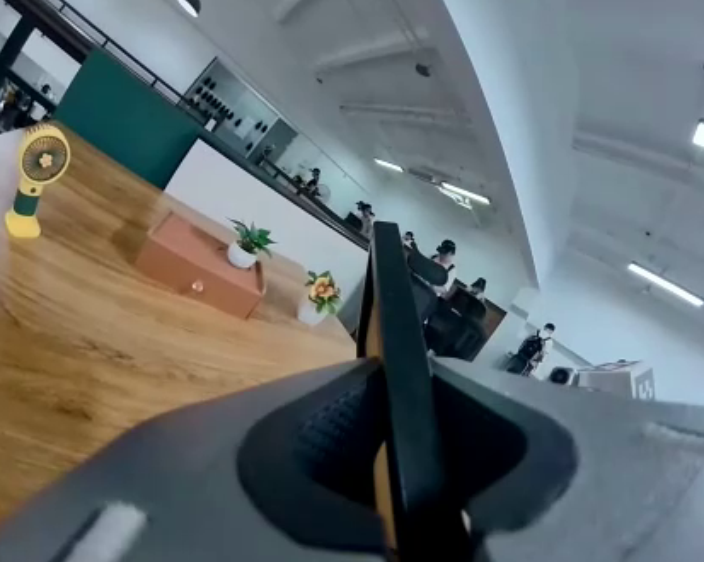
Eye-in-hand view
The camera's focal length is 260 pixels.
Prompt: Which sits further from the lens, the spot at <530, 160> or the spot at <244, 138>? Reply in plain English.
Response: Measured from the camera, the farther of the spot at <244, 138> and the spot at <530, 160> is the spot at <244, 138>.

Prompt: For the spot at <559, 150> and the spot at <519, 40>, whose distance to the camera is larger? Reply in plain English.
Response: For the spot at <559, 150> versus the spot at <519, 40>, the deeper object is the spot at <559, 150>.

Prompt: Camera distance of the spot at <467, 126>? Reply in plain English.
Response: From the lens, the spot at <467, 126> is about 3.17 metres away.

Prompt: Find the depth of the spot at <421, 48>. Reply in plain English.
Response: The distance between the lens and the spot at <421, 48> is 2.36 metres.

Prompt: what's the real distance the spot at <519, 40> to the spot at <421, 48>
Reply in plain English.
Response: The distance from the spot at <519, 40> to the spot at <421, 48> is 1.89 metres.

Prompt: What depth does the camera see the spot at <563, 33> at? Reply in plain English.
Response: The spot at <563, 33> lies at roughly 1.08 metres from the camera.

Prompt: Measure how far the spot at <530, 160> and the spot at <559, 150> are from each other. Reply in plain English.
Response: Straight-line distance, the spot at <530, 160> to the spot at <559, 150>: 0.77 metres.

